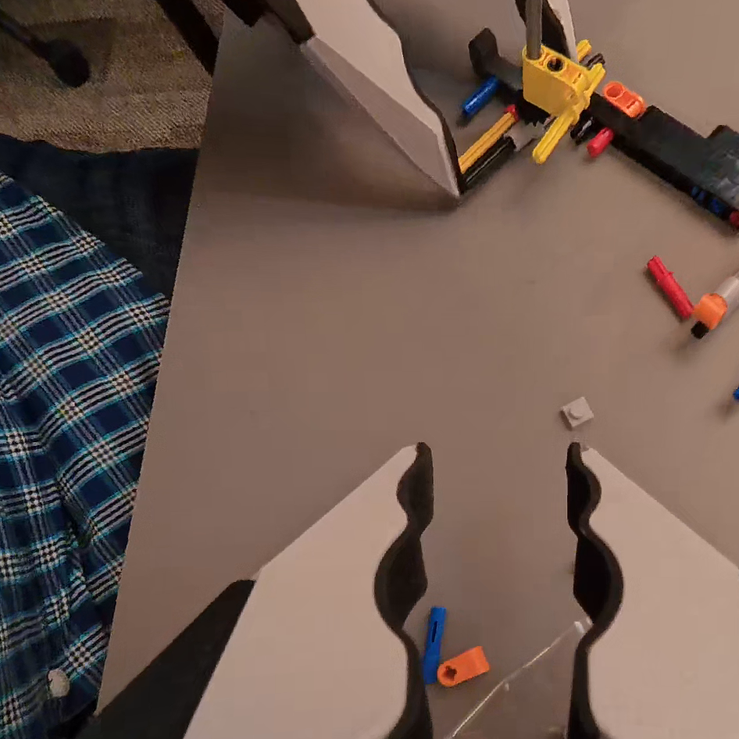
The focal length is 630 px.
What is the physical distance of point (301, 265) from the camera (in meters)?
0.27

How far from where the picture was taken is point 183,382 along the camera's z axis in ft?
0.86

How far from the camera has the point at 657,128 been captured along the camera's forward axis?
0.22 meters

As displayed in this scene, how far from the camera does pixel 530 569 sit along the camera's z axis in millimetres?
188

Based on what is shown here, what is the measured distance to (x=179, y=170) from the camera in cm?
35.7

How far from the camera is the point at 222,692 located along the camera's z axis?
0.240 feet

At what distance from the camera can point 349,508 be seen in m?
0.11

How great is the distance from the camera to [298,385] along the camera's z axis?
0.805 feet

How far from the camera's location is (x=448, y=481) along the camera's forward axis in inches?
8.27
